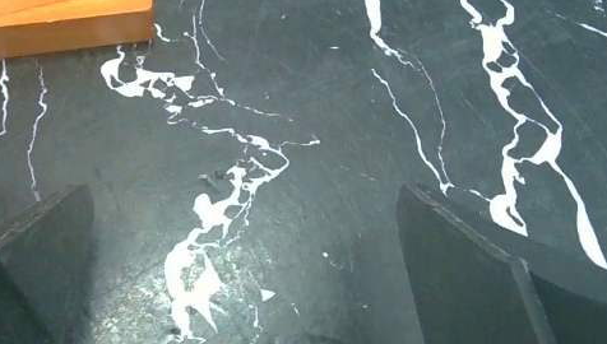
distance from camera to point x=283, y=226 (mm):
176
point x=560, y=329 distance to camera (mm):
78
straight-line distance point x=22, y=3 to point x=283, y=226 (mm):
108
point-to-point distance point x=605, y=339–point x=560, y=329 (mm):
9
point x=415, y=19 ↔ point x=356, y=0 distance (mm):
24
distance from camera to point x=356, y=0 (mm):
211
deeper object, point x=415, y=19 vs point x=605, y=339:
point x=415, y=19
